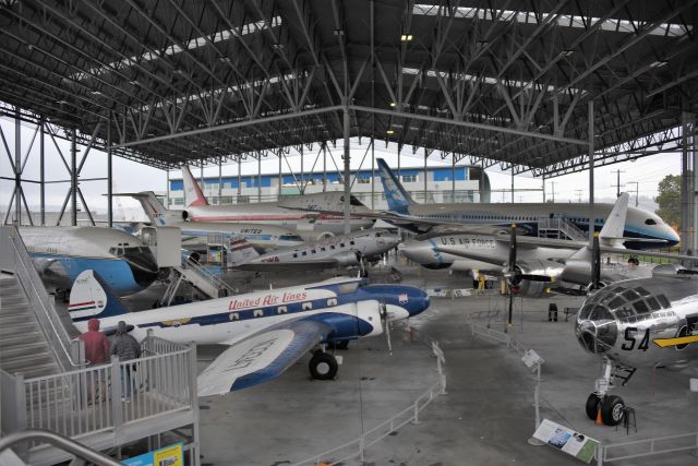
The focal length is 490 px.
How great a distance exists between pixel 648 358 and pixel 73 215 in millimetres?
38310

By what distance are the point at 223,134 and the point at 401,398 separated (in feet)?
144

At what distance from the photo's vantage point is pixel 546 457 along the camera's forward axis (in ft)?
29.1

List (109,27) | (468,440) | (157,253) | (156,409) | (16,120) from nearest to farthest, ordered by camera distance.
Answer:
(156,409)
(468,440)
(157,253)
(109,27)
(16,120)

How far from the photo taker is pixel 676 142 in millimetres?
43188

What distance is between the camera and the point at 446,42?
25.9 m

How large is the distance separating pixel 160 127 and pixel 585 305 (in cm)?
4449

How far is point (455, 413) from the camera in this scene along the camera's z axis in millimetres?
10977

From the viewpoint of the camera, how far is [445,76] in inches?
1283

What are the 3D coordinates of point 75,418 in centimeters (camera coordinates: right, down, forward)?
(-386, 262, 691)

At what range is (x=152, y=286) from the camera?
103 ft

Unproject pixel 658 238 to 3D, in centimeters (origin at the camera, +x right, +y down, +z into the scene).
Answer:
(2197, 39, 3475)

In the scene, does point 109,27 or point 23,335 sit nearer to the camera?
point 23,335

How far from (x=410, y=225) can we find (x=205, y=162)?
1319 inches

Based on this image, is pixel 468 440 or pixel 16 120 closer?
pixel 468 440

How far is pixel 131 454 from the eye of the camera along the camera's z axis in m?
8.00

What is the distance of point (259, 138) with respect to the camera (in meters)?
53.8

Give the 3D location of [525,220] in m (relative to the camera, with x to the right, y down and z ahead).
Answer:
(14.16, -0.96, 39.31)

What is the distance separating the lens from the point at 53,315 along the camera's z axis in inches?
324

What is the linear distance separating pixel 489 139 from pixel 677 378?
131ft

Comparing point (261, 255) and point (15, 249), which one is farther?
point (261, 255)

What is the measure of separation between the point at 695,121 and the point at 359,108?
71.5 feet

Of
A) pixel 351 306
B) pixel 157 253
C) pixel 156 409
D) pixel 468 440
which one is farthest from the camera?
pixel 157 253
